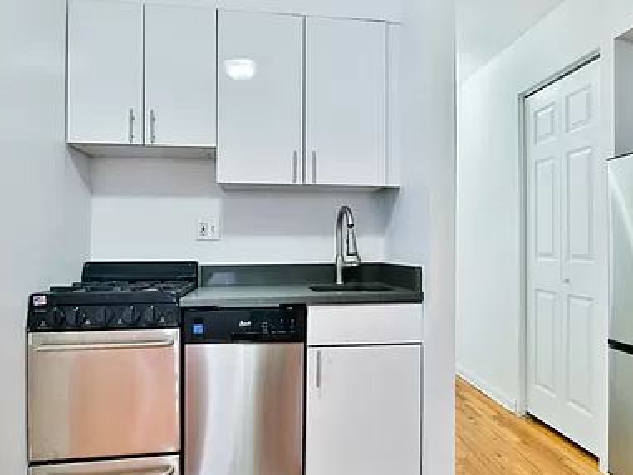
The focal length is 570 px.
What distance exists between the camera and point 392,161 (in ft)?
8.61

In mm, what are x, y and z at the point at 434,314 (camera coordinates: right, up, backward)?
(469, -306, -2199)

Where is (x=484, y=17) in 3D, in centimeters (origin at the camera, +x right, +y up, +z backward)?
(104, 136, -346)

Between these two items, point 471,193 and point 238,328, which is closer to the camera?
point 238,328

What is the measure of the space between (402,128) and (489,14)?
1356 mm

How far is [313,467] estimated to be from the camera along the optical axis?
7.27 feet

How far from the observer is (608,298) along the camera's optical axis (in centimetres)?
260

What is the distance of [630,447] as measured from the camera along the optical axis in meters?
2.41

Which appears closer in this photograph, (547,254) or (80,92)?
(80,92)

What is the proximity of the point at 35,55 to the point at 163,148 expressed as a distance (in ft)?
1.97

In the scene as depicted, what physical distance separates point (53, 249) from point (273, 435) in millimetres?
1145

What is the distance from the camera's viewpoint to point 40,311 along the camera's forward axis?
2.11 meters

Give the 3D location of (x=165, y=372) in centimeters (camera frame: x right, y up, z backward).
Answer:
(-56, -51, -216)

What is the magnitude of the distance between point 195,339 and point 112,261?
82 cm

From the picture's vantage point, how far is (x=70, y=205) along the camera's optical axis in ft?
8.33

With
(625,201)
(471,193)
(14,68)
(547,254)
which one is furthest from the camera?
(471,193)

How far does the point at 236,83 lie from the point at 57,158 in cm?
80

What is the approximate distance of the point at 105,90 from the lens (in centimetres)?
250

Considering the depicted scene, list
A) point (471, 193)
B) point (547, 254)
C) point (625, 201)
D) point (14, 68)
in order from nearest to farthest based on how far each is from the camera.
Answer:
point (14, 68), point (625, 201), point (547, 254), point (471, 193)

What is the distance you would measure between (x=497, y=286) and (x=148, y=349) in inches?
106

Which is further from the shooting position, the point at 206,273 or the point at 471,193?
the point at 471,193

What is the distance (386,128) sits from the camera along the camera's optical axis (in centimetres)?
263

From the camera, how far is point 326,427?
2.23 meters
